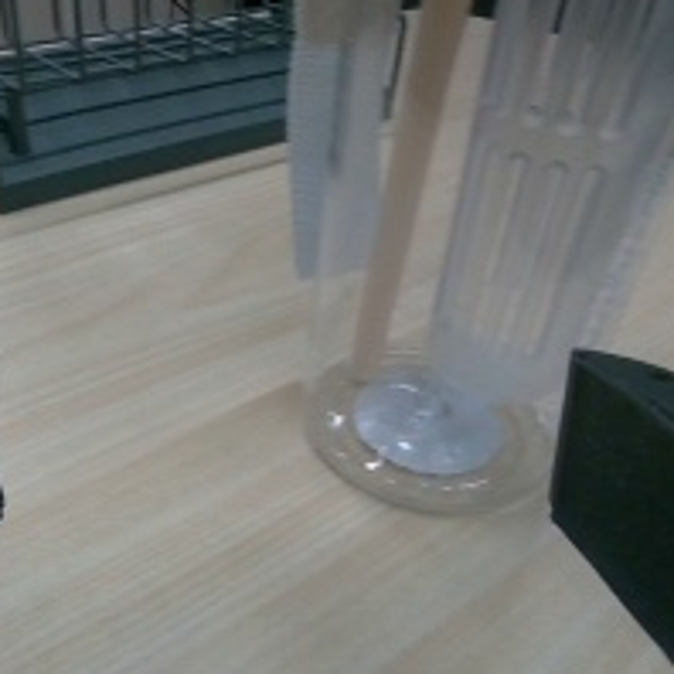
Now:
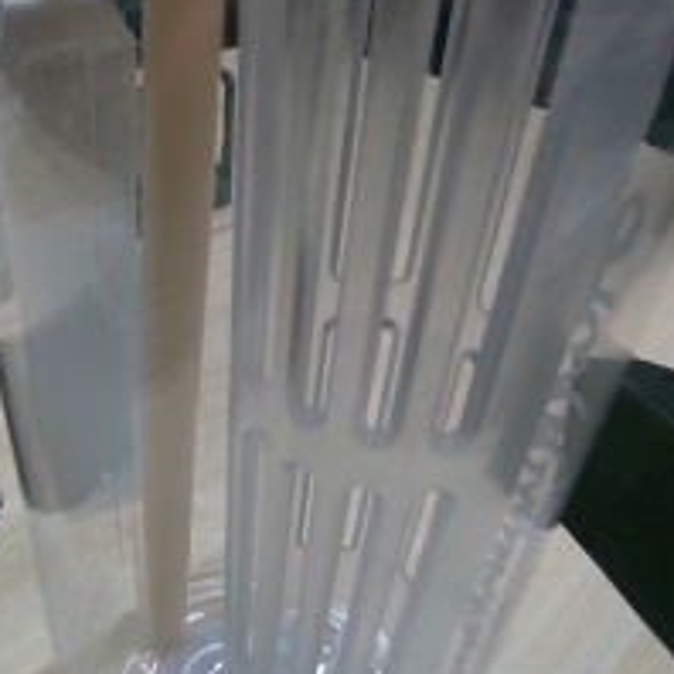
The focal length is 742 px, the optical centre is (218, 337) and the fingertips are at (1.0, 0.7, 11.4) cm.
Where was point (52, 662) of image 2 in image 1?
[298, 378]
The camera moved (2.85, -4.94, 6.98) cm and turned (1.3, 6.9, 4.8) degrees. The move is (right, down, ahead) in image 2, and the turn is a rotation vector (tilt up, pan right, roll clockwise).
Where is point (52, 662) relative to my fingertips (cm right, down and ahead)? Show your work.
Same point in image 1: (298, 378)
Lens distortion: small
Without the rotation = (298, 378) rotated by (-1.3, -6.9, -4.8) degrees = (212, 392)
Parallax in y = 392 - 662 = -270 px
Pixels from centre = 392 - 337 = 55 px
Depth = (focal length * move down - pixels from centre * move ahead) / parallax = (742 * (-4.94) - 55 * 6.98) / (-270) = (-3665.48 - 383.9) / (-270) = -4049.38 / (-270) = 15.0 cm
Right of the camera = (x - centre x) * depth / focal length = (52 - 218) * 15.0 / 742 = -3.4 cm
Down from the camera = (y - centre y) * depth / focal length = (662 - 337) * 15.0 / 742 = 6.6 cm
From the fingertips = (right, down, depth) - fingertips = (-3.4, 6.6, 15.0) - (1.0, 0.7, 11.4) = (-4.4, 5.9, 3.6) cm
Between the fingers? no
